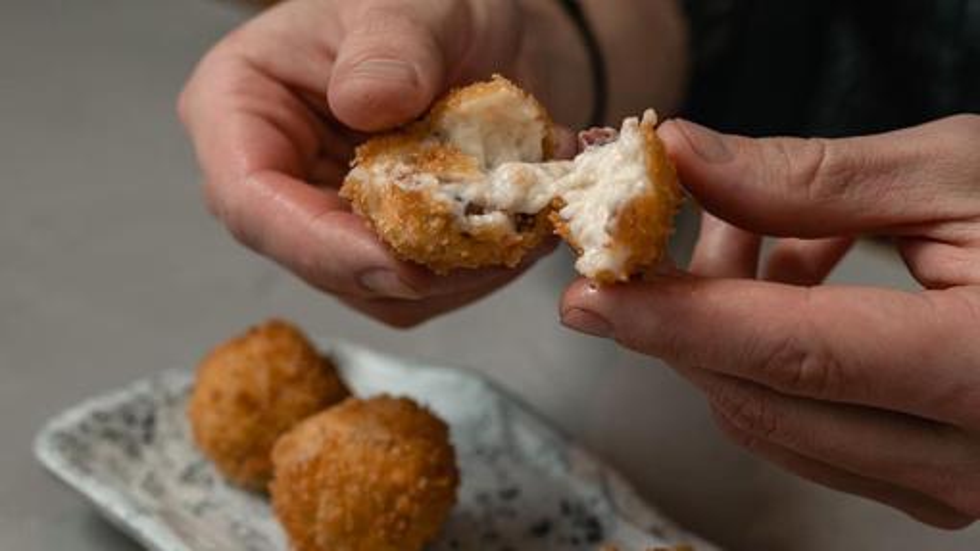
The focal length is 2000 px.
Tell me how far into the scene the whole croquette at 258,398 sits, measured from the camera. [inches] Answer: 20.9 inches, roughly.
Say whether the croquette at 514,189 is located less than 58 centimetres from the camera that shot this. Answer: yes
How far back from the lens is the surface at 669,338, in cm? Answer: It's about 40.2 centimetres away.
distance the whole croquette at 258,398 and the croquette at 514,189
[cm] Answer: 13.7 centimetres or so.
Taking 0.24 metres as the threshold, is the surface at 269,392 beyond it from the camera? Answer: yes
